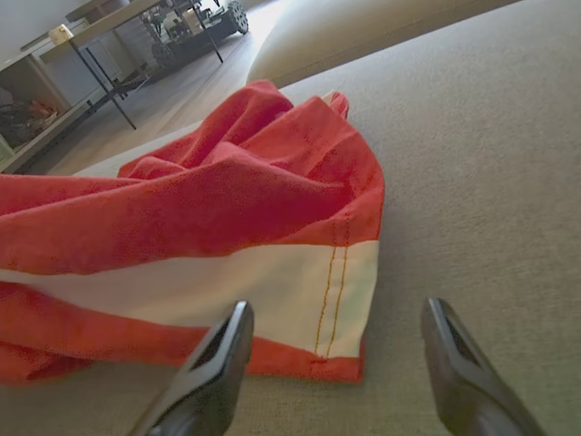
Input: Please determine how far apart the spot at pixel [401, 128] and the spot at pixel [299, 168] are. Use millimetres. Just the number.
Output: 86
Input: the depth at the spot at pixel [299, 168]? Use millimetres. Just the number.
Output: 200
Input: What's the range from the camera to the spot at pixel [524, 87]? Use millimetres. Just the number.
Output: 228
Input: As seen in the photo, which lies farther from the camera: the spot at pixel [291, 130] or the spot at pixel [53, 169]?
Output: spot at pixel [53, 169]
